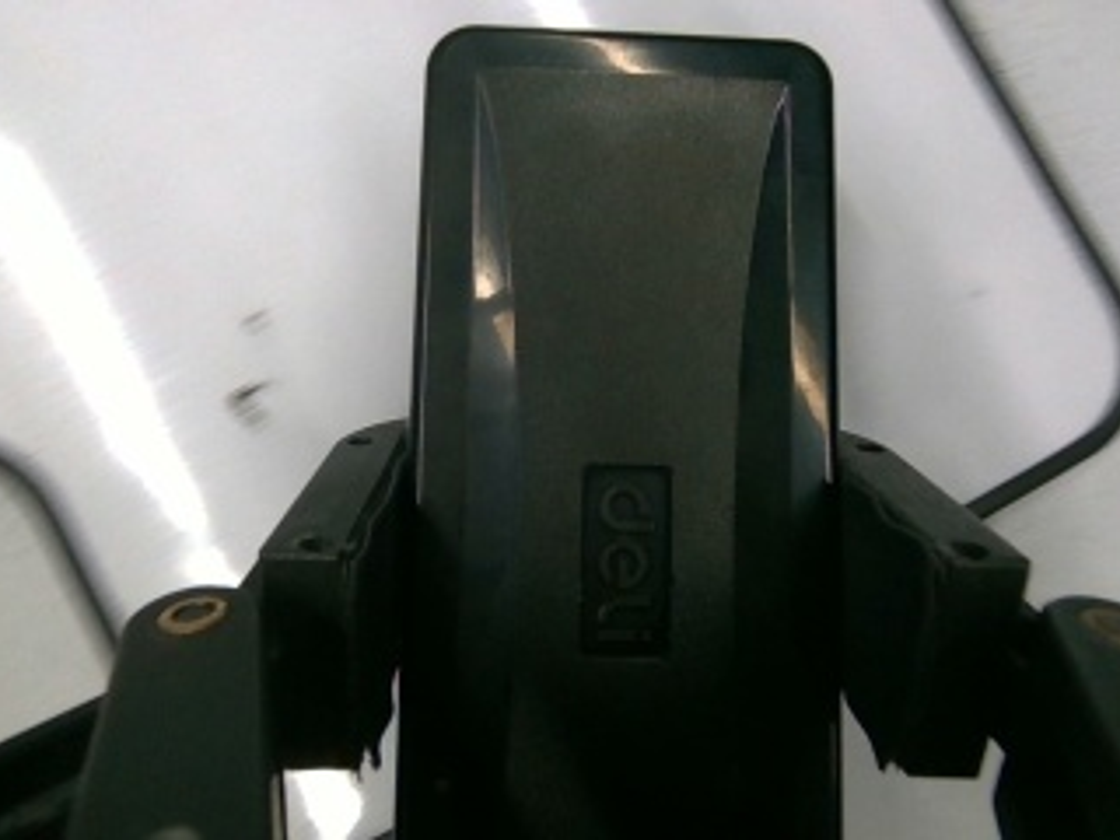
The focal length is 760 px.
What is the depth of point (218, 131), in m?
0.118
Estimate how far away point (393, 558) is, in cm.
7.3
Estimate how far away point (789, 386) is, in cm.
7.6
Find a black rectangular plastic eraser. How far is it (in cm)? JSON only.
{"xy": [617, 677], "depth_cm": 7.1}
